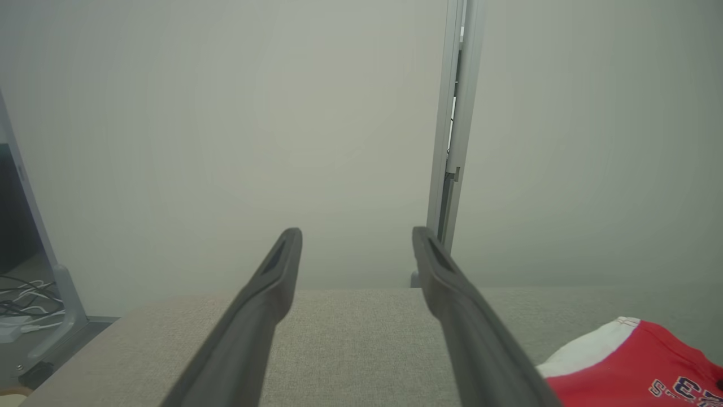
Looking through the camera, the spot at pixel (314,14) is about 524mm away.
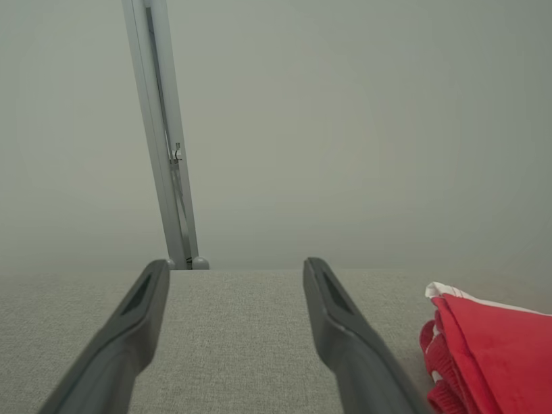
Looking through the camera, the spot at pixel (436,118) is about 649mm away.
